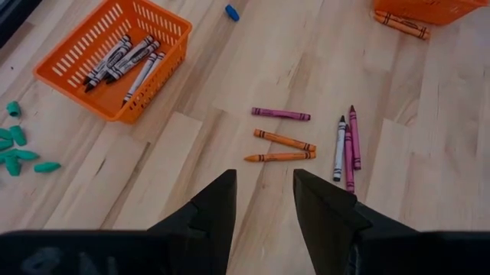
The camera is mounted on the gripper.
Q: After rotating this photo by 360 degrees, is the white crayon at (341,136) to the right or left of the magenta crayon at (257,111)?
A: left
B: right
A: B
Q: After turning this image 90 degrees to the right, is the orange tray at (135,18) in the top or bottom half?
A: top
B: bottom
A: A
Q: If you listed the objects in the order a Hebrew reader scans a line, which comes last, the white crayon at (341,136) or the magenta crayon at (257,111)?
A: the magenta crayon
B: the white crayon
A: A
